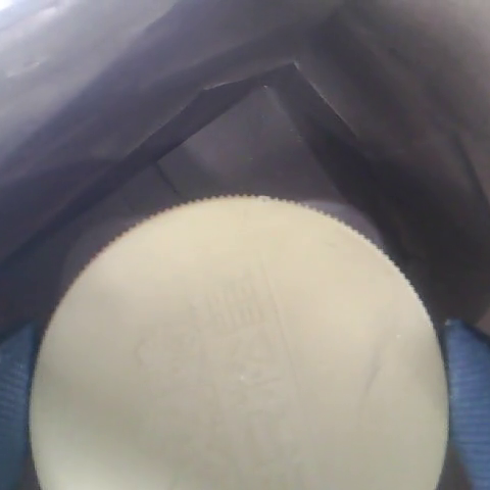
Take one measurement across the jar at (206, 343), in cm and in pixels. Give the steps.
True size ≈ 7.2 cm
Endpoints: (42, 343), (438, 343)
Apparent size = 438 - 42 = 396 px
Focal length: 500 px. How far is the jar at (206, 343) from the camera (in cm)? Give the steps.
Distance from the camera = focal length * true size / apparent size = 500 * 7.2 / 396 = 9.1 cm
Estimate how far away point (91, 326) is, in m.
0.09
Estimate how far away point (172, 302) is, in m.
0.09
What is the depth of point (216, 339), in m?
0.09
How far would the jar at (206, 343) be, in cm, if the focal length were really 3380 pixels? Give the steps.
Distance from the camera = focal length * true size / apparent size = 3380 * 7.2 / 396 = 61.5 cm
